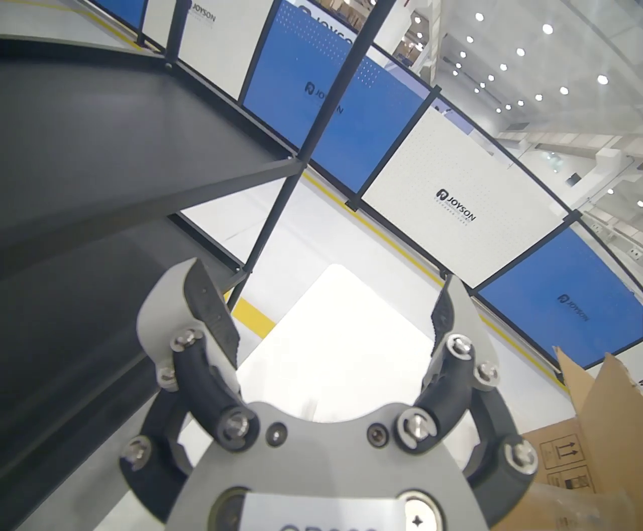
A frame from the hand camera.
### Please tell me the depth of the spot at pixel column 267, row 289 as seen from the camera. Answer in a sentence.
I'd say 1.2 m.

### Between the spot at pixel column 543, row 275 and the spot at pixel column 258, row 221, which is further from where the shot was taken? Answer in a sentence.
It would be the spot at pixel column 543, row 275.

### Is it more than 0.23 m from the camera to the spot at pixel column 207, row 169?
yes

### Which is closer: the spot at pixel column 261, row 352, the spot at pixel column 517, row 283? Tell me briefly.
The spot at pixel column 261, row 352, it seems.

### Not the pixel distance, the real one: how far is the spot at pixel column 261, row 352 from the spot at pixel column 517, row 283? Tell me briefly.
Around 2.8 m.

### How far is the spot at pixel column 305, row 60 from me, looking through this camera? Tell me briefly.
Roughly 1.9 m from the viewpoint.

